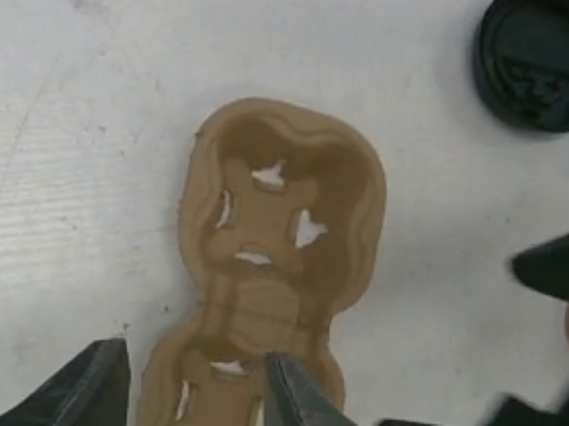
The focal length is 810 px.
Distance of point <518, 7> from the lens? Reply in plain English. The camera is separated from point <518, 7> by 19.3 in.
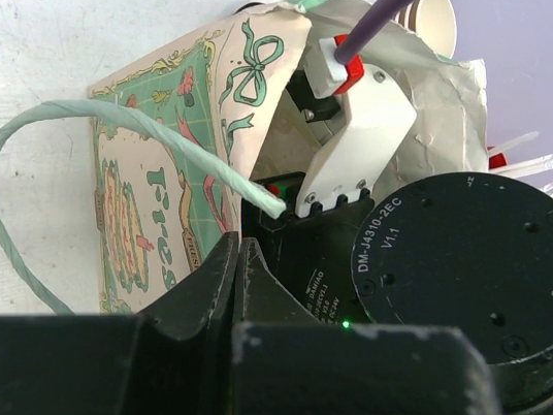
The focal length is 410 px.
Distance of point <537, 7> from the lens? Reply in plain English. The camera is separated from point <537, 7> by 23.3 in.
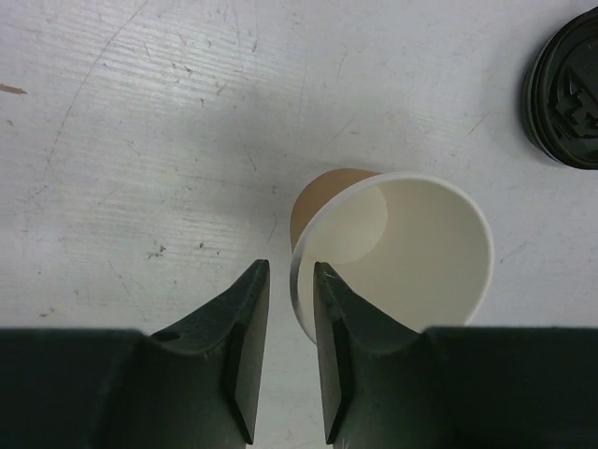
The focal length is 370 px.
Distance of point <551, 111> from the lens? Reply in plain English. The camera is separated from point <551, 111> by 8.6 in.
